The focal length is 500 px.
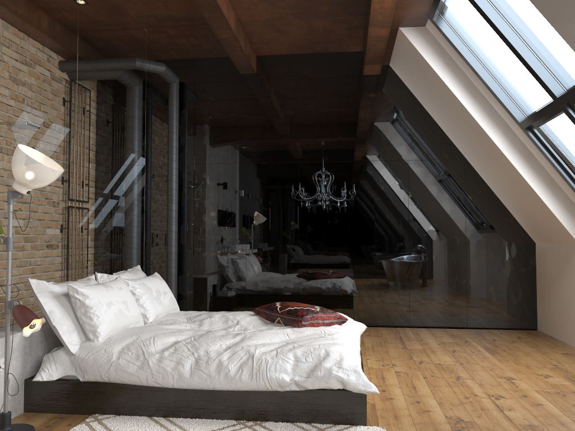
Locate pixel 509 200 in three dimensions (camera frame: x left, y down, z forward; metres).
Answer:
(-2.50, -0.17, 5.62)

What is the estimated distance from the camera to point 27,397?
306 cm

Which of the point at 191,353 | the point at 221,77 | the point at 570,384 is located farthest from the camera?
the point at 221,77

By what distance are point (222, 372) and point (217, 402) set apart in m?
0.18

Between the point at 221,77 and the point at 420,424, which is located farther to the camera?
the point at 221,77

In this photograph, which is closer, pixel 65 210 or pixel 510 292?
pixel 65 210

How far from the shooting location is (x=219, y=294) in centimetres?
621

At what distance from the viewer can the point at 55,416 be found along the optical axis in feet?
9.82

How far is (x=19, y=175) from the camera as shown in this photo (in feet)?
8.61

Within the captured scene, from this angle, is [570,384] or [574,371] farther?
[574,371]

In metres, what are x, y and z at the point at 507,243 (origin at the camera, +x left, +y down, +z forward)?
(-2.59, 0.33, 5.84)

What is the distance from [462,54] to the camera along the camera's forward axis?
4.66m

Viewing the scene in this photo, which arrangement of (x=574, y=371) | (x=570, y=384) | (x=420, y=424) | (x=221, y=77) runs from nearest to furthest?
(x=420, y=424) → (x=570, y=384) → (x=574, y=371) → (x=221, y=77)

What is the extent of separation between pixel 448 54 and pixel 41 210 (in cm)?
395

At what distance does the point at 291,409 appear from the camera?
9.41 ft

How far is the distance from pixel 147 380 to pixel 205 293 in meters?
3.29

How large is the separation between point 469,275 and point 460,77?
2335mm

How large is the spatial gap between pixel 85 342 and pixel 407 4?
3848mm

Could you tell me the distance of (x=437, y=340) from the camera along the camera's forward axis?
5.15 metres

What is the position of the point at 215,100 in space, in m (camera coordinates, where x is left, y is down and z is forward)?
(0.91, -1.46, 6.33)

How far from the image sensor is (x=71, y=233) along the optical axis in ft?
13.0

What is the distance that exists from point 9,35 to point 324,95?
12.2ft

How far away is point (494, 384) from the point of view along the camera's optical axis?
3.62 metres
